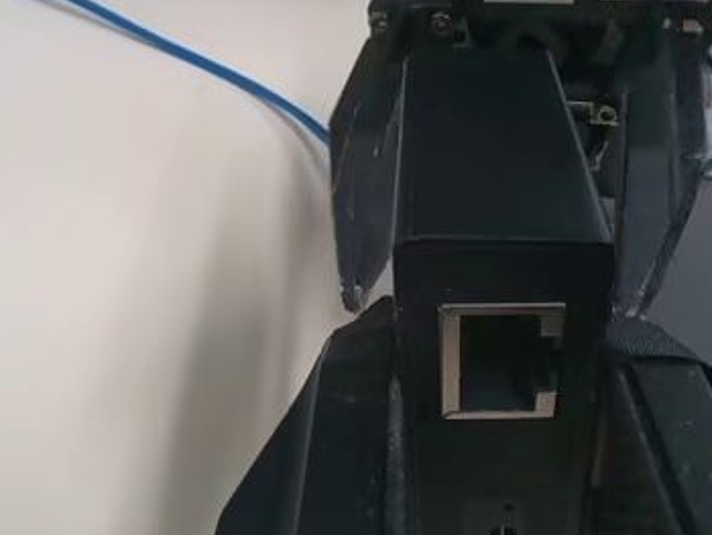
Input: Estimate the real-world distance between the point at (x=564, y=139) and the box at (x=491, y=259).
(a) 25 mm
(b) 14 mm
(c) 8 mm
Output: a
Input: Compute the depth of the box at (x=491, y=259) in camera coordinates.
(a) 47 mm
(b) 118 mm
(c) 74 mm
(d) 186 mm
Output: c
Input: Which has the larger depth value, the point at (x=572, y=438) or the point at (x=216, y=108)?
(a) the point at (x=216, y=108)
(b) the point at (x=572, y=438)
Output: a
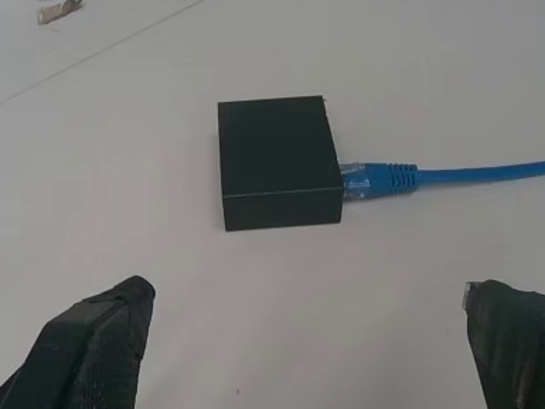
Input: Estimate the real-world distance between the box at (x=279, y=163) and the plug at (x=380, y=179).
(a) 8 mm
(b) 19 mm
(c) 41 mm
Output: c
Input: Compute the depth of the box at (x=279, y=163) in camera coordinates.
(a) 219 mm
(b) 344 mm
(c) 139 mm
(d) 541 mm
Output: a
